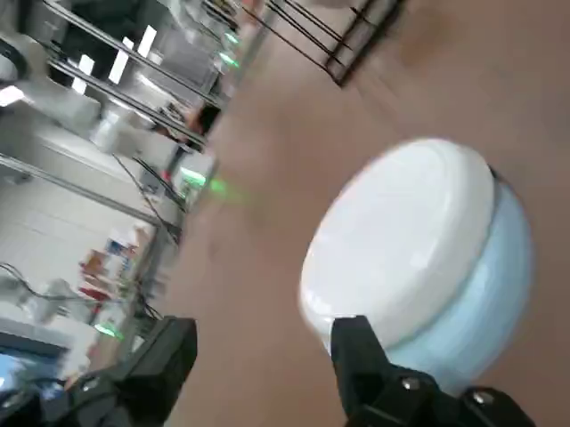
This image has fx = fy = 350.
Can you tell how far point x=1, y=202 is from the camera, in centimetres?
About 480.8 centimetres from the camera.
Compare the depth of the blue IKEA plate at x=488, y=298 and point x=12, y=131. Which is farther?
That's point x=12, y=131.
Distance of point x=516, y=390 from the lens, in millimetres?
166 millimetres, roughly.
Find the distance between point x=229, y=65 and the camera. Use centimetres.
Depth: 274.4 centimetres.
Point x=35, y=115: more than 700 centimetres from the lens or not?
no
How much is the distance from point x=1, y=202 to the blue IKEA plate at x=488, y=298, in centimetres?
621.6 centimetres
